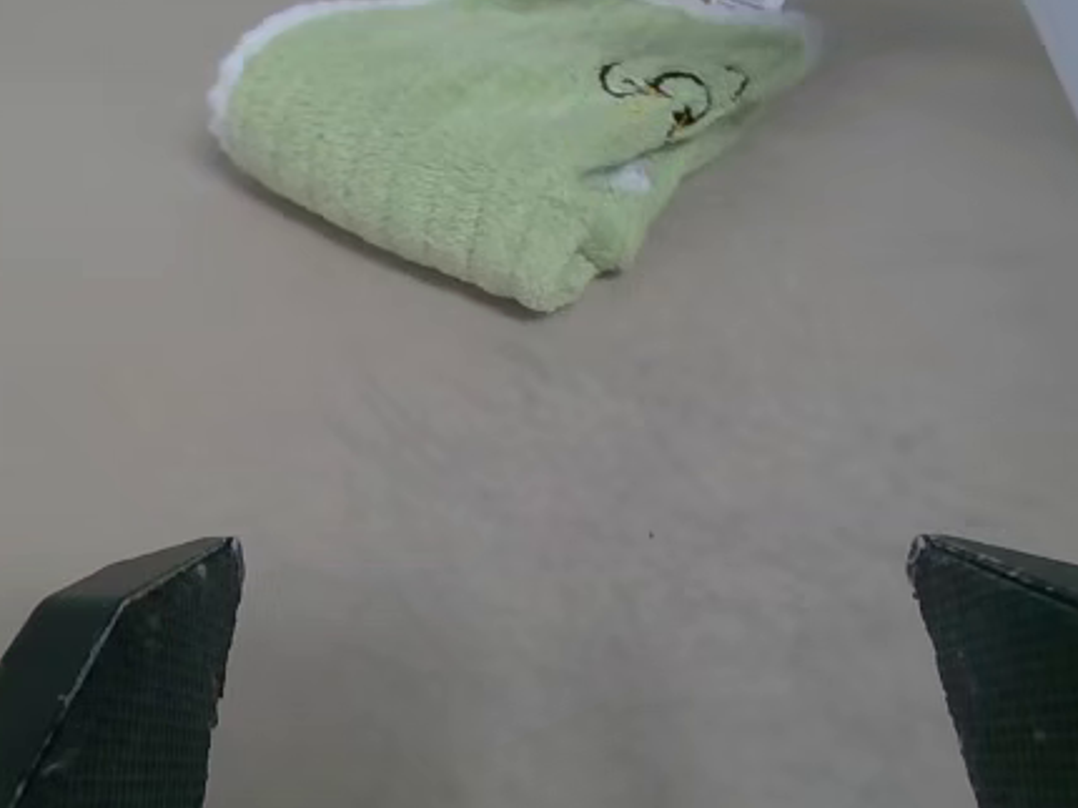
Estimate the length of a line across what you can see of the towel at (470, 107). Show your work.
True size ~ 13.1 cm
Opposite edges: (240, 42), (692, 170)
Size in the image = sqrt((692 - 240)**2 + (170 - 42)**2) = 470 px
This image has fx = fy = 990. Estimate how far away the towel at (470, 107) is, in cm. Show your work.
Distance from the camera = focal length * true size / size in the image = 990 * 13.1 / 470 = 27.6 cm
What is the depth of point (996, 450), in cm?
23.1
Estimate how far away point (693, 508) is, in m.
0.21
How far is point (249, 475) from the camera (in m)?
0.20
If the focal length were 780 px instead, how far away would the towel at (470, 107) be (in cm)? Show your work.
Distance from the camera = focal length * true size / size in the image = 780 * 13.1 / 470 = 21.7 cm
